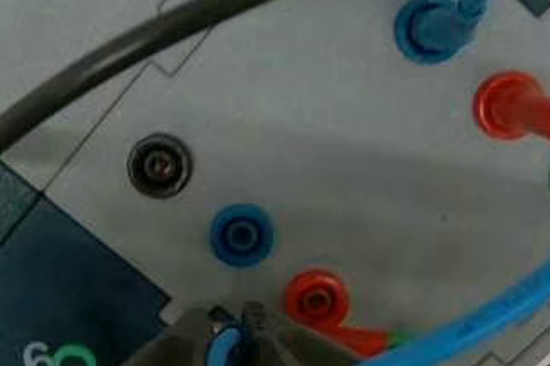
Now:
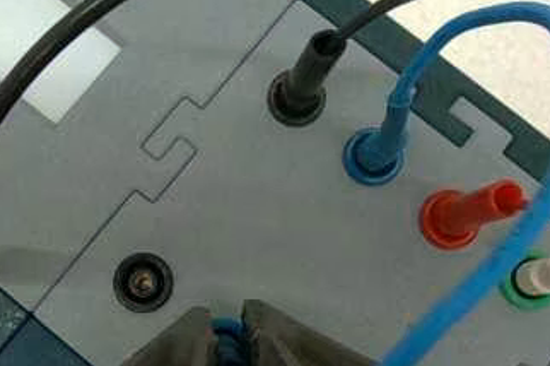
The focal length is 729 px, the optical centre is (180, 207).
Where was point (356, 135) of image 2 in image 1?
[414, 2]
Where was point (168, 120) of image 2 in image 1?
out of view
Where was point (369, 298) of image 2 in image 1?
[404, 188]
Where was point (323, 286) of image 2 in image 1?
[355, 174]
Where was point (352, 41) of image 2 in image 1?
out of view
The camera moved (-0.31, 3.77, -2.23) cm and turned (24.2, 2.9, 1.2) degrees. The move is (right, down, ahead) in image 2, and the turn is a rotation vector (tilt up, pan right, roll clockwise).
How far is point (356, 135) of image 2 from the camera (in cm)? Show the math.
In image 1: (414, 2)
Lens distortion: small
With the camera's turn undone = (414, 2) rotated by (-24.2, -2.9, -1.2) degrees = (367, 312)
Parallax in y = 312 − 135 = 177 px
Pixels from centre = 312 − 207 = 105 px
Depth = (focal length × move down − pixels from centre × move ahead) / parallax = (729 × 3.77 − 105 × (-2.23)) / 177 = (2748.33 − (-234.15)) / 177 = 2982.48 / 177 = 16.9 cm
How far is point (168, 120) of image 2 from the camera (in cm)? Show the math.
In image 1: out of view, so can't triangulate
Depth by eye ≈ 17.1 cm
